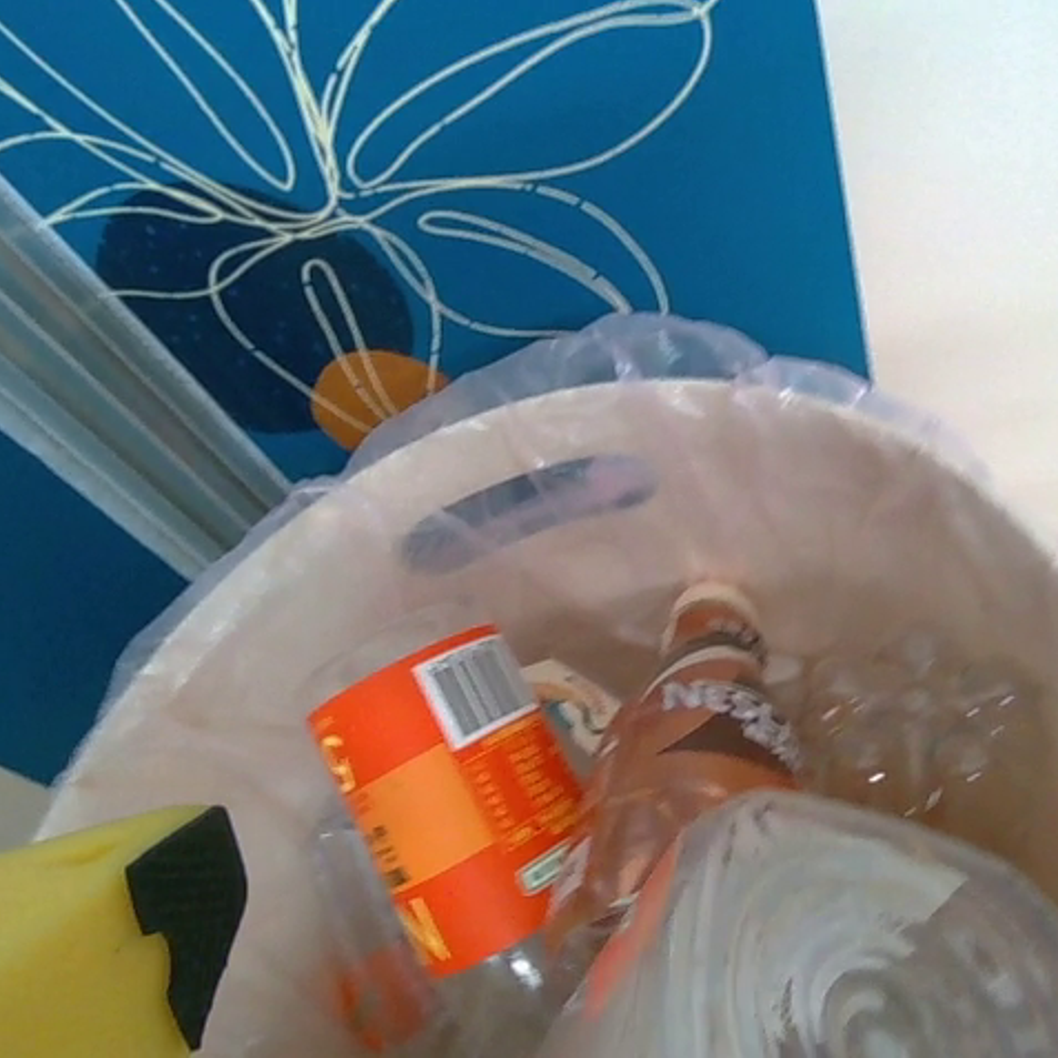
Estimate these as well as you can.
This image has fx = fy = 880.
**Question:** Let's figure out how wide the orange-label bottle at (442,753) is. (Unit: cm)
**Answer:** about 5.1 cm

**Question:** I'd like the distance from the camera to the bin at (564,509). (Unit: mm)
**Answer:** about 300 mm

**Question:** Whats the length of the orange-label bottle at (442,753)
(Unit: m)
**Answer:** about 0.073 m

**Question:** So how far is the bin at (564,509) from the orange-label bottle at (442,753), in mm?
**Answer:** about 111 mm

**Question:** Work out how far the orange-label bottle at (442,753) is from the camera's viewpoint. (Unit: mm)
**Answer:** about 209 mm

